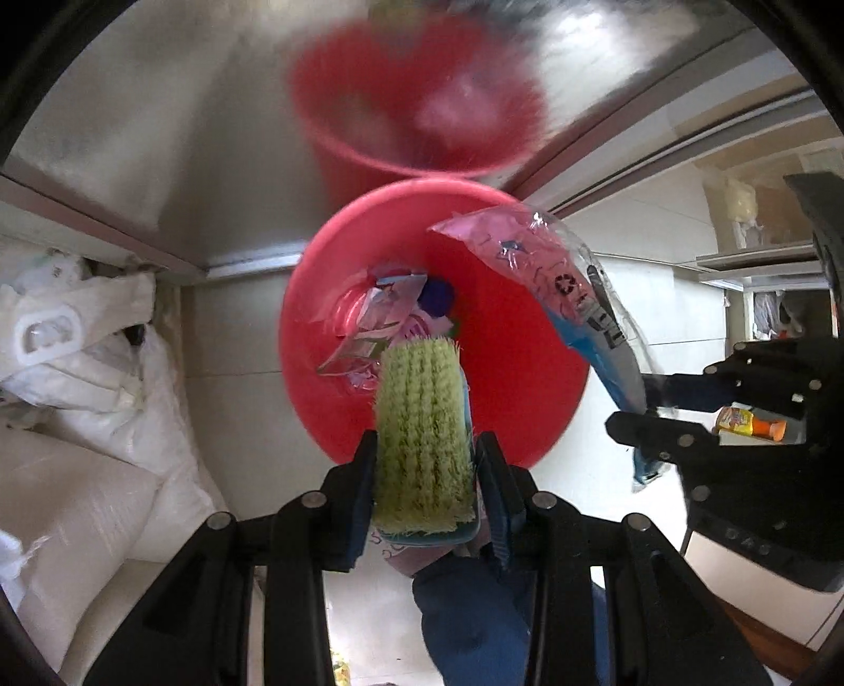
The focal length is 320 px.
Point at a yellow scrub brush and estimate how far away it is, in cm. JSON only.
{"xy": [426, 503], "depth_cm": 9.2}
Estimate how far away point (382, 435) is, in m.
0.110
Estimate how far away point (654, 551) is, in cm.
4.7
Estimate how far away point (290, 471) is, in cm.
41.3
